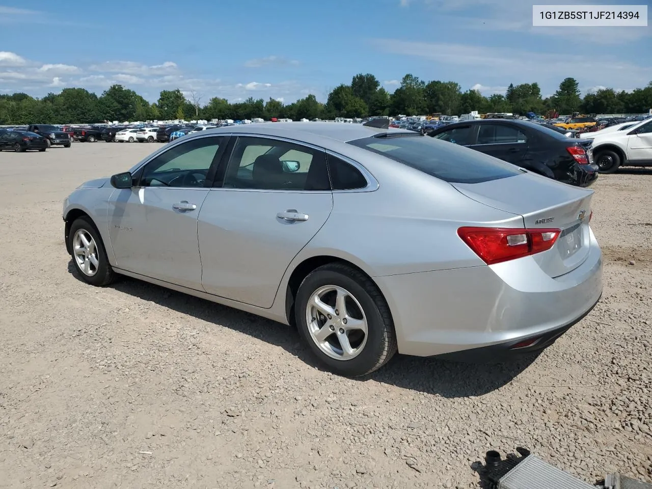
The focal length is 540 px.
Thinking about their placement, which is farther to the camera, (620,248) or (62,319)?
(620,248)

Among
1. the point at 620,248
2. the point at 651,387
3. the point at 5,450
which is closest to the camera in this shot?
the point at 5,450

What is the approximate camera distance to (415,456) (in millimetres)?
2756

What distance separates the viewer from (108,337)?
4207 millimetres

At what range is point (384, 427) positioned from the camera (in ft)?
9.86

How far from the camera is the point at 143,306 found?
4.88 m

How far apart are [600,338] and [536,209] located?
1623 millimetres

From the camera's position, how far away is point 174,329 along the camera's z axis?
4367 mm

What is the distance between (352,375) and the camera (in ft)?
11.4

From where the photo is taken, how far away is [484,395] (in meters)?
3.35

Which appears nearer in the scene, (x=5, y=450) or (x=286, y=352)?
(x=5, y=450)

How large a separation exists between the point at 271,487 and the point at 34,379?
1985 mm

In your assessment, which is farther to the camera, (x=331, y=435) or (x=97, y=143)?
(x=97, y=143)

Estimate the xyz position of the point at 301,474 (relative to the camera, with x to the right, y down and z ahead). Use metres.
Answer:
(-0.12, 1.13, 2.63)

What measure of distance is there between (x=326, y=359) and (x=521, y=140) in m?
8.07

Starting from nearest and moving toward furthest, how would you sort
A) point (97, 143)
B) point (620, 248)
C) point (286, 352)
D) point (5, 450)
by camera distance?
point (5, 450)
point (286, 352)
point (620, 248)
point (97, 143)

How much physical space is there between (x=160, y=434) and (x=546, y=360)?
8.47 feet

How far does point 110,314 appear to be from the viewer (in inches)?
185

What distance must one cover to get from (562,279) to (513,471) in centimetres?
116

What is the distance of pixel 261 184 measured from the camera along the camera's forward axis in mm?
3910

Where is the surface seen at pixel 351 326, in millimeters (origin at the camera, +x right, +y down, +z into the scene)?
(161, 516, 3385)

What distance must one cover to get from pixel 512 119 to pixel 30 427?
10.0 meters

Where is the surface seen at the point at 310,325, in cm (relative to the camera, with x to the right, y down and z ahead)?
(-10, 54, 361)
